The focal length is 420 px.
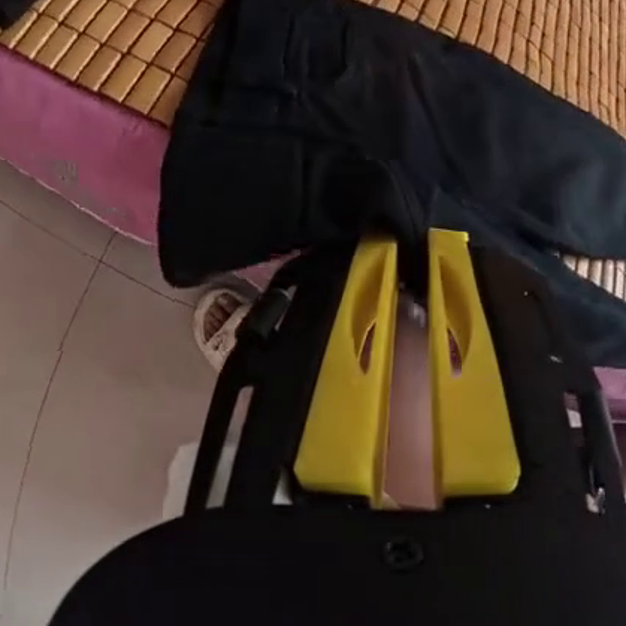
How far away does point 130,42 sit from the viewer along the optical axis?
11.14 inches

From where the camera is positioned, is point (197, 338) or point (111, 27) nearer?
point (111, 27)

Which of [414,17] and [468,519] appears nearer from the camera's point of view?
[468,519]

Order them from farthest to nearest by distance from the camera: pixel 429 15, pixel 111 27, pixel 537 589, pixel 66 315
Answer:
pixel 66 315 → pixel 429 15 → pixel 111 27 → pixel 537 589

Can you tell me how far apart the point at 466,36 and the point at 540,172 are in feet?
0.56

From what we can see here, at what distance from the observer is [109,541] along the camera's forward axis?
28.56 inches

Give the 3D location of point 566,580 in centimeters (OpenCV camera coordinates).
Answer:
(3.0, 3.8, 4.4)

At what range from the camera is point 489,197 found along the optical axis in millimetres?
344

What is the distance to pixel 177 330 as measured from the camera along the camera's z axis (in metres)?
0.78

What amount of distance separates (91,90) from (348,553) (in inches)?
13.61

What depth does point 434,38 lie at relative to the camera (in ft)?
1.10

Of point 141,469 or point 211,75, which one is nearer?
point 211,75

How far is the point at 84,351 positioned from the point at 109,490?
25.6 centimetres

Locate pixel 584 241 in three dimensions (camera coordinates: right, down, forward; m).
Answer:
(0.289, -0.068, 0.382)

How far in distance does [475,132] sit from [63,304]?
73.8 cm

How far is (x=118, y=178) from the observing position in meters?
0.32

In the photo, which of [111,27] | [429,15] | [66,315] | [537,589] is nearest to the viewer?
[537,589]

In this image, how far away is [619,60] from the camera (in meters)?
0.46

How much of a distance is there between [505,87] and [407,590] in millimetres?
436

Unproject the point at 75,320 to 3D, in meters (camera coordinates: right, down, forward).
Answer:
(-0.436, 0.030, 0.730)

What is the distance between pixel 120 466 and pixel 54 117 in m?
0.64

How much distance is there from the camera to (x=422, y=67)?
327 millimetres

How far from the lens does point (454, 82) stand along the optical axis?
33.5cm
